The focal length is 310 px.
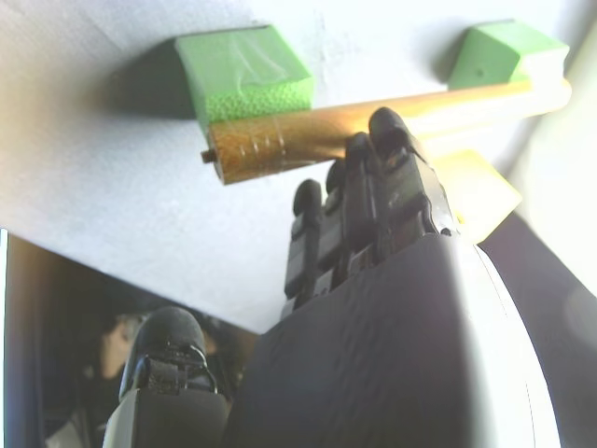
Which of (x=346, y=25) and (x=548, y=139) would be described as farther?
(x=548, y=139)

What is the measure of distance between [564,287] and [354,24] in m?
0.61

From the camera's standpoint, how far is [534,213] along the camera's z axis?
562 mm

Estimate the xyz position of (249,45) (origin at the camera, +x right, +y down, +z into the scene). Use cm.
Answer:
(-3.9, -10.8, 17.0)

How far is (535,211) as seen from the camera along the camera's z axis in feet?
1.83

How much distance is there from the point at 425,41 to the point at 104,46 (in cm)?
22.8

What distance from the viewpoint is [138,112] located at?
0.653 feet

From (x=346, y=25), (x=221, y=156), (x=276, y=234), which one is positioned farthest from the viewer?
(x=276, y=234)

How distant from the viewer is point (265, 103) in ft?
0.51

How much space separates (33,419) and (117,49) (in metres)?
0.52

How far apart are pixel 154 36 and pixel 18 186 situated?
0.14m

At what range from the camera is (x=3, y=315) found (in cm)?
37.7

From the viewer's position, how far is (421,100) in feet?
0.63

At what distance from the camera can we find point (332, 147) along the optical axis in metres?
0.17

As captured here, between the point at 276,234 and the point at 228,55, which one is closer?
the point at 228,55

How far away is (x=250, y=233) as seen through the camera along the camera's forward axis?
0.36m

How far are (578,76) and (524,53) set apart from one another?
0.23 metres

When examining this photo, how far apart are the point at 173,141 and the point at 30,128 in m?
0.08

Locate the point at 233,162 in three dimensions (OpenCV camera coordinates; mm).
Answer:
(-41, -36, 146)

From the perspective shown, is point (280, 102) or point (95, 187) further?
point (95, 187)

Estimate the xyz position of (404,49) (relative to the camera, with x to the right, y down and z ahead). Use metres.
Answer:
(0.068, -0.152, 0.246)

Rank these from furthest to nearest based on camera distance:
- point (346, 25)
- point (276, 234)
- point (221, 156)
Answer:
1. point (276, 234)
2. point (346, 25)
3. point (221, 156)

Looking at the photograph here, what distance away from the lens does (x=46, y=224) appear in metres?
0.23
